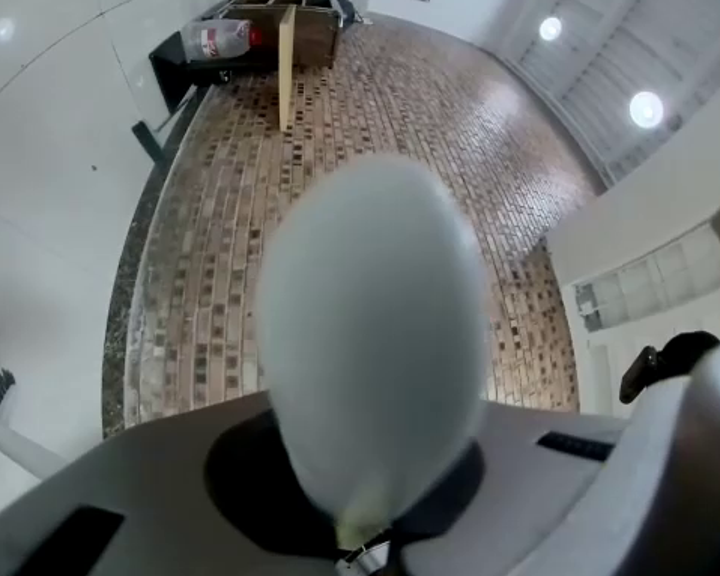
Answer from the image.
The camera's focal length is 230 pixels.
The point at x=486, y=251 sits 117.1 centimetres from the camera.
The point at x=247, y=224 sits 87.5 centimetres from the camera.
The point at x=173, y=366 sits 65.6 centimetres from the camera.
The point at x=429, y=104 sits 155.0 centimetres from the camera.
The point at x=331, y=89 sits 131.2 centimetres from the camera.
